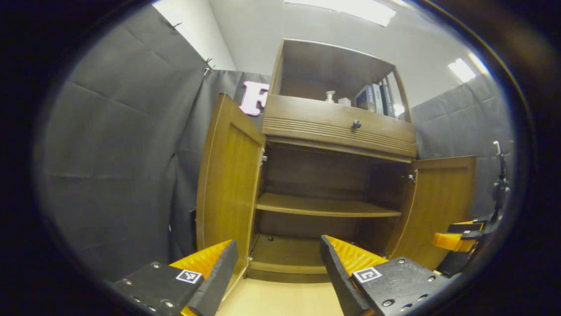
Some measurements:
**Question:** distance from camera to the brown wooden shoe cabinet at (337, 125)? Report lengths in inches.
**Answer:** 18.2 inches

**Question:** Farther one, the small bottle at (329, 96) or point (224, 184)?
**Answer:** the small bottle at (329, 96)

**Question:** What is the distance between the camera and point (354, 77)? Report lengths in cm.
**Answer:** 76.7 centimeters

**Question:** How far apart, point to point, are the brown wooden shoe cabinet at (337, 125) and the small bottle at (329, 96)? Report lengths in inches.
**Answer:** 15.3 inches

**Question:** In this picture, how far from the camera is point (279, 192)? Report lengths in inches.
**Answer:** 30.8 inches

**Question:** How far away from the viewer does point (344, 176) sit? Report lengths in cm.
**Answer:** 82.0 centimeters

